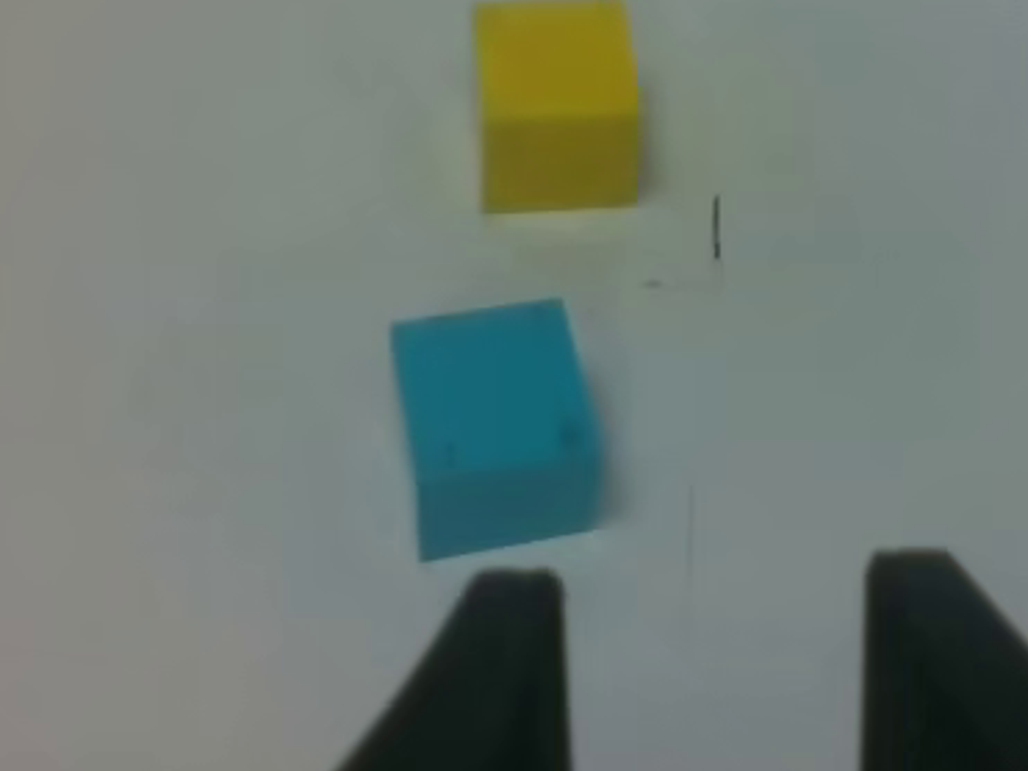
How wide does the blue cube measure? In cm, please. Digits only.
Answer:
4.1
